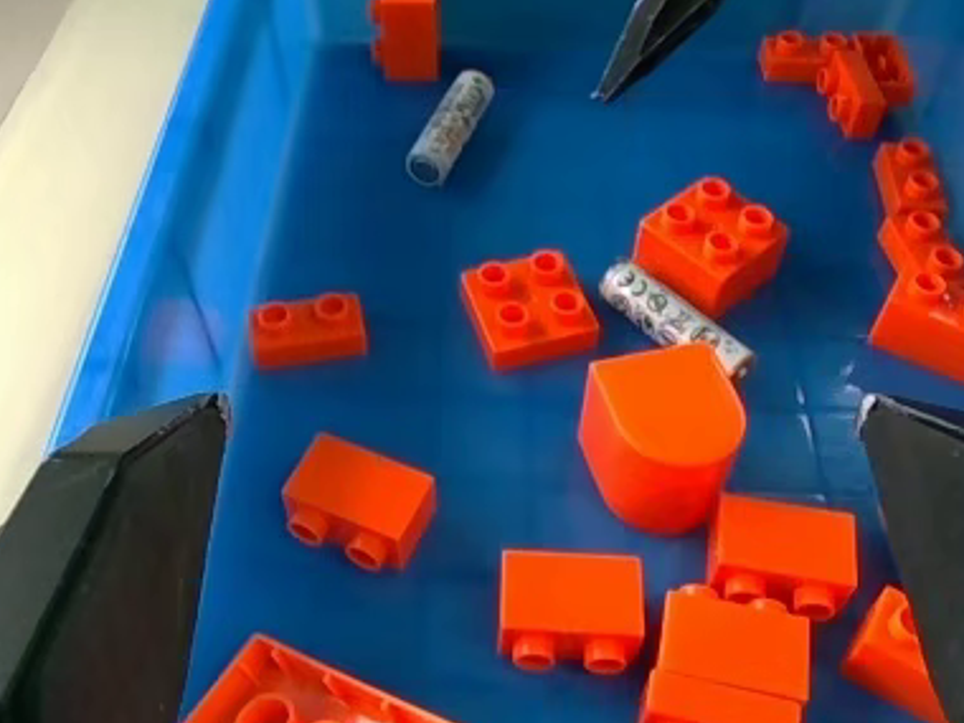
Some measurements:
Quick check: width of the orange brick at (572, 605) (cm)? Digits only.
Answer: 3
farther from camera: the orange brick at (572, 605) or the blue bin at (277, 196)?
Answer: blue bin
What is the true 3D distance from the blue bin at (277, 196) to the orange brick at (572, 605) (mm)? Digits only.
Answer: 159
